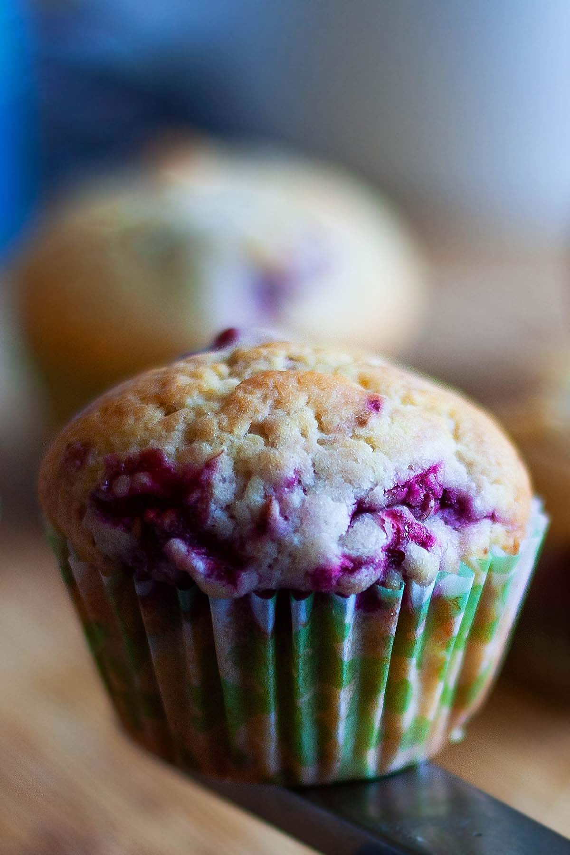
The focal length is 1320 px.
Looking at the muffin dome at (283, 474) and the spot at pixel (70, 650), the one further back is the spot at pixel (70, 650).
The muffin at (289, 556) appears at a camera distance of 17 centimetres.
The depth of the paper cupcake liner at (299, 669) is 18 centimetres.
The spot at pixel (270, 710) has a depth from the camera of 19 centimetres.
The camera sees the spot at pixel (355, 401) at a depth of 19 centimetres.
